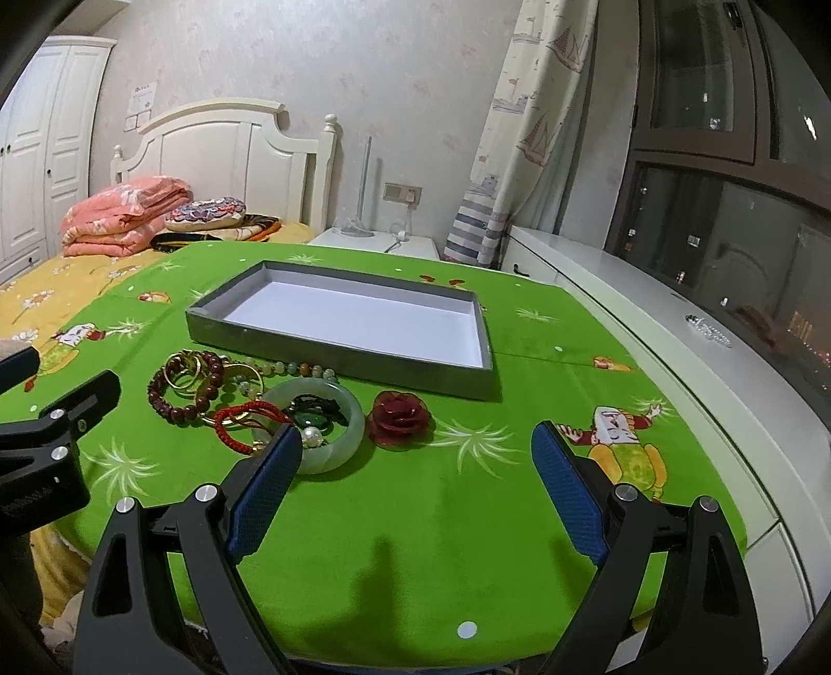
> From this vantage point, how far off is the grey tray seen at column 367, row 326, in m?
About 0.344 m.
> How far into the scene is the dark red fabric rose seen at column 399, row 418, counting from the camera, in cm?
Looks like 21.4 cm.
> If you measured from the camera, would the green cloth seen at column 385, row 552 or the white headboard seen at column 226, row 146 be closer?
I'd say the green cloth.
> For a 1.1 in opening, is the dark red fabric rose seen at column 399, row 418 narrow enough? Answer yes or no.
no
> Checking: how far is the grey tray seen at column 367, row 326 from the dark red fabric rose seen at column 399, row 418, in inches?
About 6.0 in.
